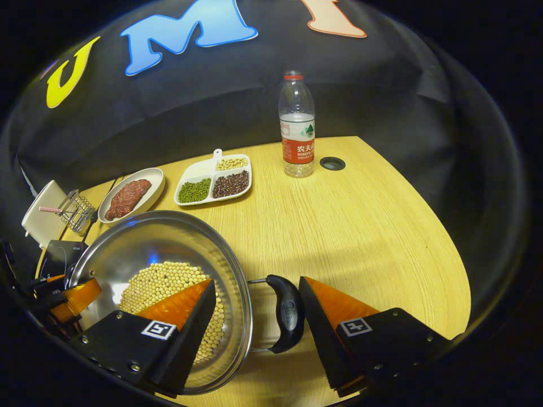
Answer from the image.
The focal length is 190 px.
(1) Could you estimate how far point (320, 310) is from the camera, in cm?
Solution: 9 cm
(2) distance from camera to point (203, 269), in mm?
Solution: 200 mm
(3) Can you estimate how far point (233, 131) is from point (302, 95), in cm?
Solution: 25 cm
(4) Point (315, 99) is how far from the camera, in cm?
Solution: 37 cm
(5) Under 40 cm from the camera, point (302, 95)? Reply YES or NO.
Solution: YES
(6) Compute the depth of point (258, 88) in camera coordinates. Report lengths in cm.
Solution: 35 cm
